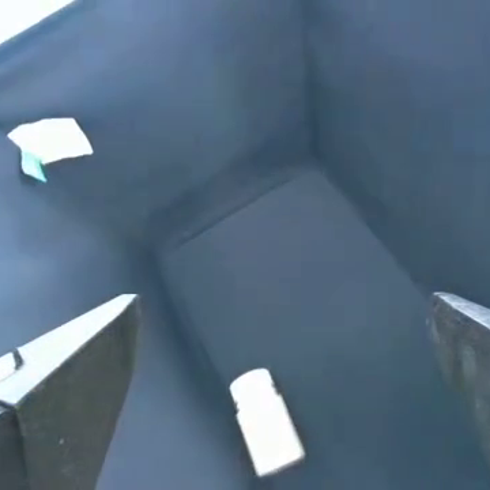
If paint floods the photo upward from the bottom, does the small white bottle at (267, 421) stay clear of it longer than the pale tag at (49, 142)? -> no
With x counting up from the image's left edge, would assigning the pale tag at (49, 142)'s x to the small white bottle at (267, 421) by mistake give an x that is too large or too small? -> too small
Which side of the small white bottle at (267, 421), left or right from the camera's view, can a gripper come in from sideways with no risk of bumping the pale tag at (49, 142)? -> right
